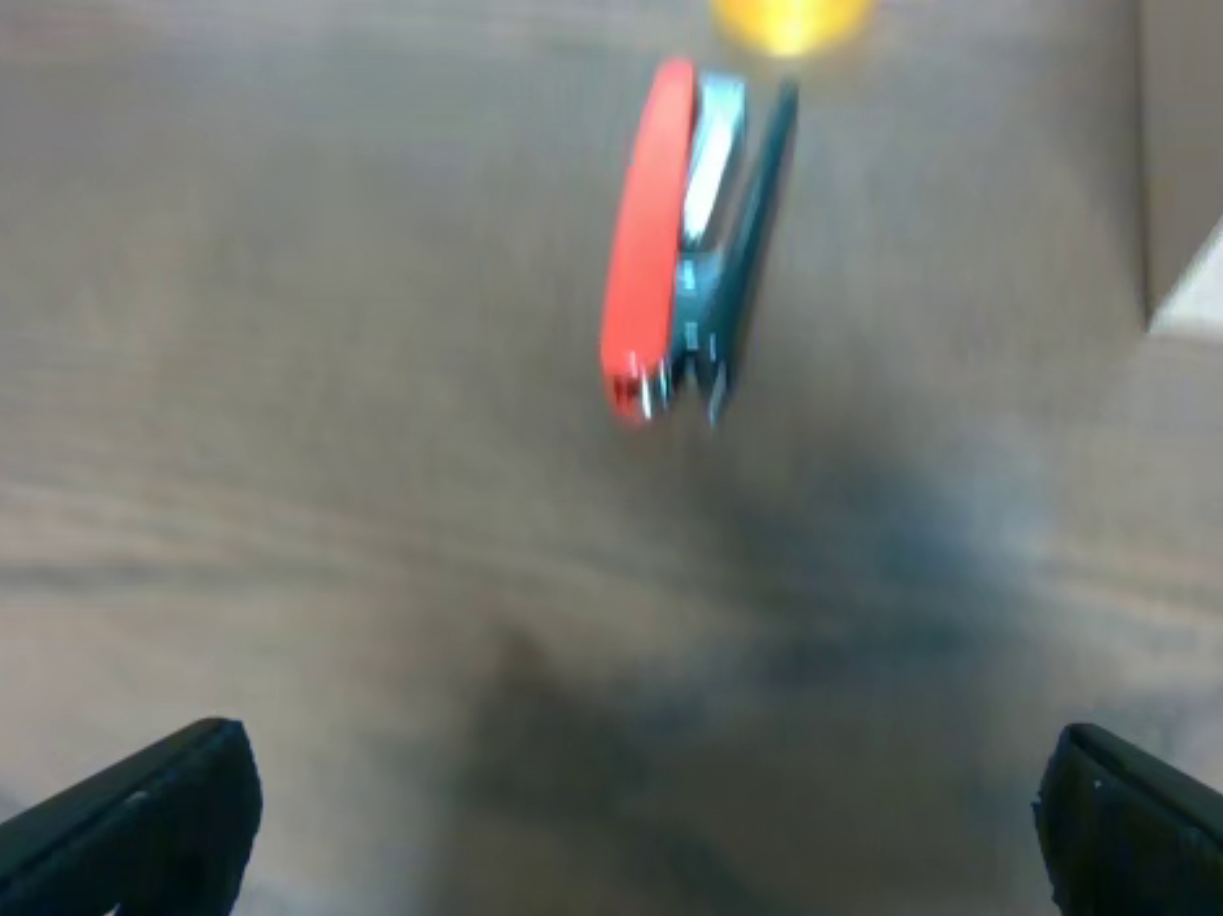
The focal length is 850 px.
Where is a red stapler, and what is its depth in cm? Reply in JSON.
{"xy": [683, 248], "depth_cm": 20.1}
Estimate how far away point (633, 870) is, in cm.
16.0
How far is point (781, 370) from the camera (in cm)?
20.6
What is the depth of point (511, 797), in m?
0.17
